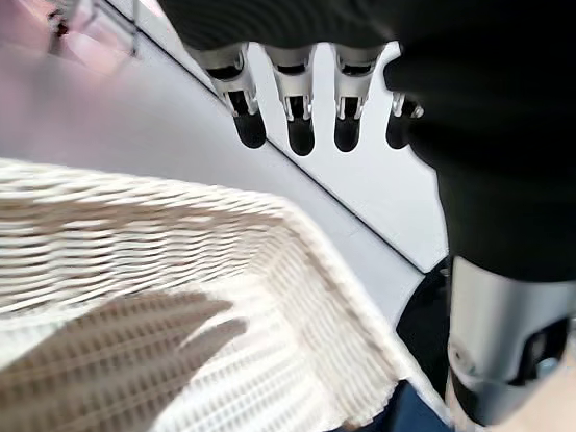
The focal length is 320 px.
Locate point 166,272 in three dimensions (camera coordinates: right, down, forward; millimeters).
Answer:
(-92, 43, 251)

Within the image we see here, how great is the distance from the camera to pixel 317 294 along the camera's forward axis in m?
0.30

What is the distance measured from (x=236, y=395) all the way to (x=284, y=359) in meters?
0.06

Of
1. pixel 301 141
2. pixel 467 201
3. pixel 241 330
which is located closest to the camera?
pixel 467 201

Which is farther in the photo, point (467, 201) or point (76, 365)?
point (76, 365)

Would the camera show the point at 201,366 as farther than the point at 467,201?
Yes

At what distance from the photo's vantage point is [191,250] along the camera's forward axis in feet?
0.83

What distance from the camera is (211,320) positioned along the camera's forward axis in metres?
0.27

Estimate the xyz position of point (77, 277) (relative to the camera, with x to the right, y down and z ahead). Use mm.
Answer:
(-130, 39, 208)

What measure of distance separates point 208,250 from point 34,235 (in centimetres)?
11.3

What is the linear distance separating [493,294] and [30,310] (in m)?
0.24

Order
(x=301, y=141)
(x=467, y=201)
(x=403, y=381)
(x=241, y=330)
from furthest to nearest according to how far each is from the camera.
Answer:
(x=241, y=330) > (x=301, y=141) > (x=403, y=381) > (x=467, y=201)

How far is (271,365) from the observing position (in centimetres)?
27.2

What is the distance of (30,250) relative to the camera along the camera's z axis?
0.591ft

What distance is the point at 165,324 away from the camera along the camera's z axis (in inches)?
9.59

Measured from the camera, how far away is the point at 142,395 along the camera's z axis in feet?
0.67

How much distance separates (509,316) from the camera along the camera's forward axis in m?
0.07

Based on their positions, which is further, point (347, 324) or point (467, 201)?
point (347, 324)

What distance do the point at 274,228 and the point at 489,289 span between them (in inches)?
9.52

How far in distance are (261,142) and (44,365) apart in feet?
0.57

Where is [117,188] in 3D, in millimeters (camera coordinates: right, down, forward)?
(-97, -15, 194)

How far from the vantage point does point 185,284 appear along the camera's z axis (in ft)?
0.89

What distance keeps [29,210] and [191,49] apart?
13.2 centimetres
